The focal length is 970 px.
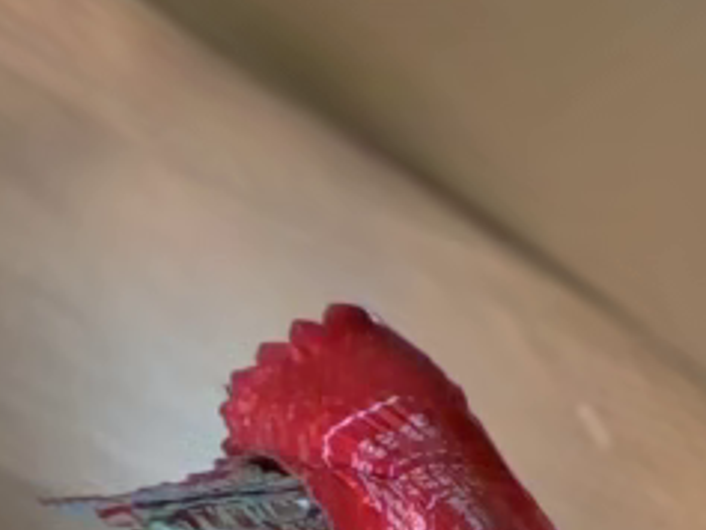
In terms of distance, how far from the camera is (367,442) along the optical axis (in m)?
0.105

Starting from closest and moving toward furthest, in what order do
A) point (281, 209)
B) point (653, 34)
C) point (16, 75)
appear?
point (653, 34), point (16, 75), point (281, 209)

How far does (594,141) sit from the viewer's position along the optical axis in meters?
0.318

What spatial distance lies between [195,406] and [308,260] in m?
0.069

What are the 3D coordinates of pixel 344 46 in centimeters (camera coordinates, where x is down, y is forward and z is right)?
(-7.2, 32.5, -0.3)

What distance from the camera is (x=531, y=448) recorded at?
388 mm

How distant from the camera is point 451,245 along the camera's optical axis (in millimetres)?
388

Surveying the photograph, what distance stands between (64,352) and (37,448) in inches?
1.26

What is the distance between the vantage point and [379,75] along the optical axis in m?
0.331

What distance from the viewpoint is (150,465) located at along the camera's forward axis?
326mm

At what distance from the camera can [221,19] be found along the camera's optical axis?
1.107 feet

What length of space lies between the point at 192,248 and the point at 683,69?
0.570ft

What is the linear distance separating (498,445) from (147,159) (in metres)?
0.174

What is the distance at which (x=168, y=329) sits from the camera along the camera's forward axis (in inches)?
13.26

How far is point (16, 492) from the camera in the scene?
308 millimetres

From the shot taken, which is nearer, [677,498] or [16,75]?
[16,75]

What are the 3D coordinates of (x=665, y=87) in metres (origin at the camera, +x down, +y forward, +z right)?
(-0.052, 0.286, 0.092)

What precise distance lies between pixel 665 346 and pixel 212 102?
0.705 ft

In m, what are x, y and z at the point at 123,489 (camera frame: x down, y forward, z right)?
(0.075, 0.321, -0.076)

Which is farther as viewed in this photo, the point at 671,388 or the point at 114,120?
the point at 671,388

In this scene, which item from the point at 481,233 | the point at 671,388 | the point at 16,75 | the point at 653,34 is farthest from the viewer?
the point at 671,388

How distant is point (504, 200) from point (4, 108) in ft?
0.592

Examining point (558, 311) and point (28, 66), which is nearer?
point (28, 66)
